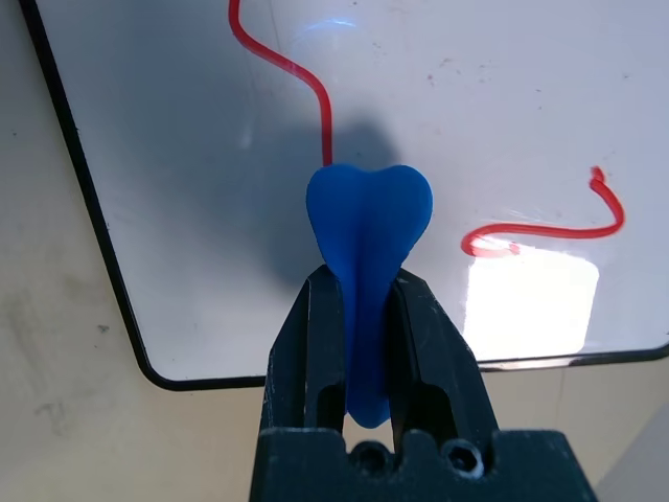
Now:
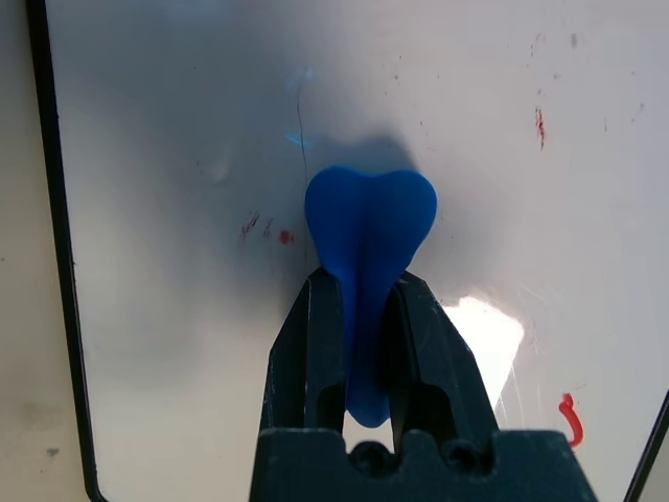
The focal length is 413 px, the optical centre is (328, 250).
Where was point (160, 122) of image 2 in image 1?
out of view
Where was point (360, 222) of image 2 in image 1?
moved
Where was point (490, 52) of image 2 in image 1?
out of view
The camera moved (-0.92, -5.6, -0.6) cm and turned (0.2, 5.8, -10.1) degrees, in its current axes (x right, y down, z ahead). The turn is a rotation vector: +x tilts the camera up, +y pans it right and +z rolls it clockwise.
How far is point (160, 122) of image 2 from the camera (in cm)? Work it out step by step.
Same point in image 1: out of view, so can't triangulate
Depth ≈ 12.1 cm
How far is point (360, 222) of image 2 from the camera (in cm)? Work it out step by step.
Same point in image 1: it moved, so can't triangulate
Depth ≈ 10.9 cm
